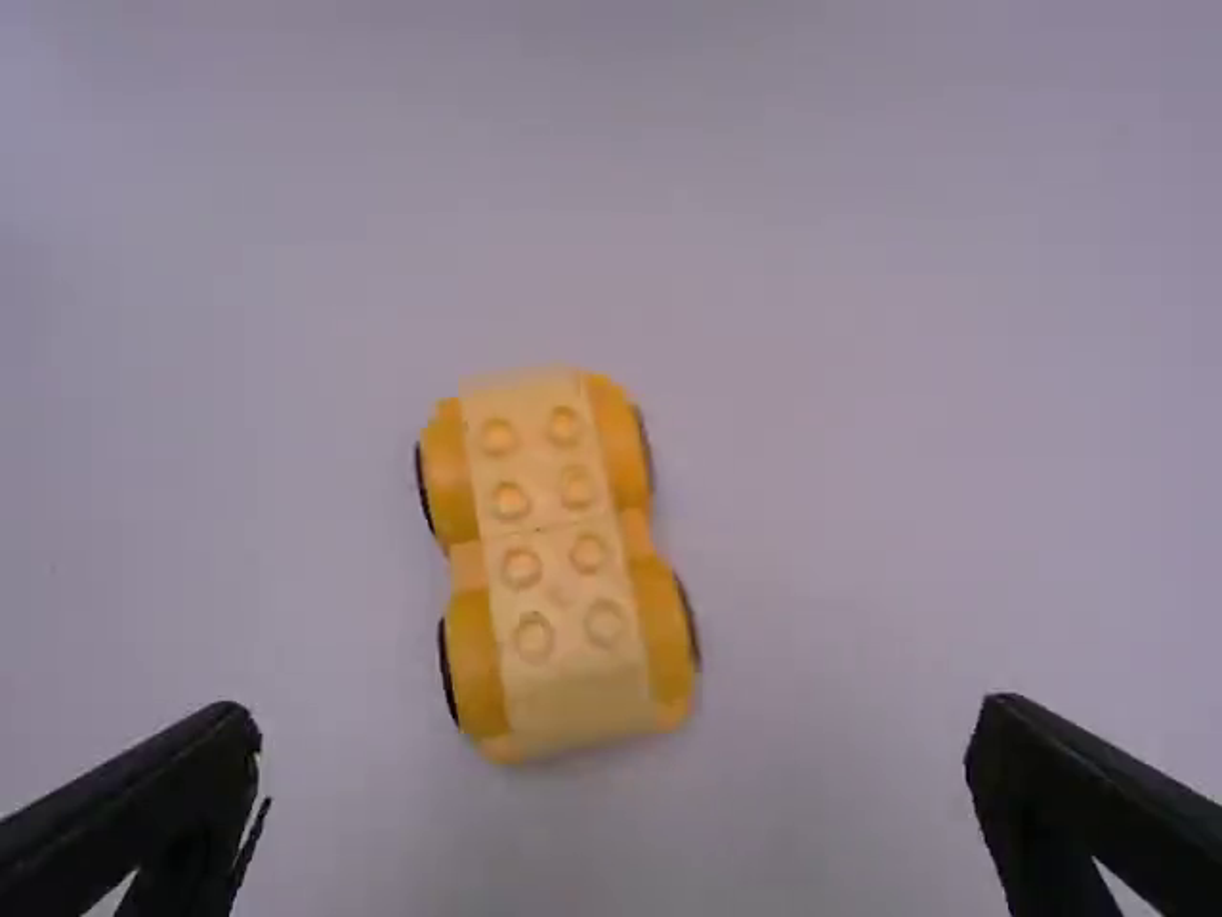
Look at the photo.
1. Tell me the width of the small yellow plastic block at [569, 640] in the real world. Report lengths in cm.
To grasp the small yellow plastic block at [569, 640], the gripper must open about 4.9 cm.
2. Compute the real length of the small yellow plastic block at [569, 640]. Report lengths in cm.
Judging from the image, the small yellow plastic block at [569, 640] is about 9.0 cm long.
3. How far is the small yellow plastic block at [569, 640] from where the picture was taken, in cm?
From the viewpoint of this photo, the small yellow plastic block at [569, 640] is 16.3 cm away.
